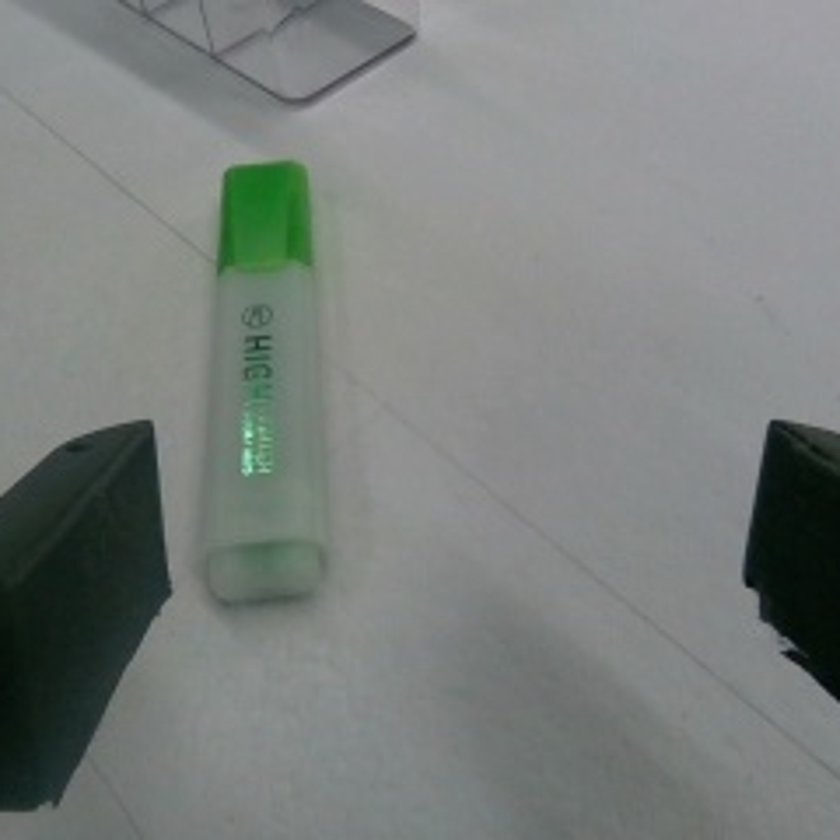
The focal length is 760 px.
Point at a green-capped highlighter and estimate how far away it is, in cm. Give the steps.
Position in the image: (267, 470)
Edges: (211, 381), (316, 381)
Size in the image = 316 − 211 = 105 px
Real size ≈ 2.3 cm
Depth = focal length × real size ÷ size in the image = 760 × 2.3 ÷ 105 = 16.6 cm
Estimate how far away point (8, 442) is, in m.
0.180
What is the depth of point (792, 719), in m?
0.139
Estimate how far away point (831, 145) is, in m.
0.223
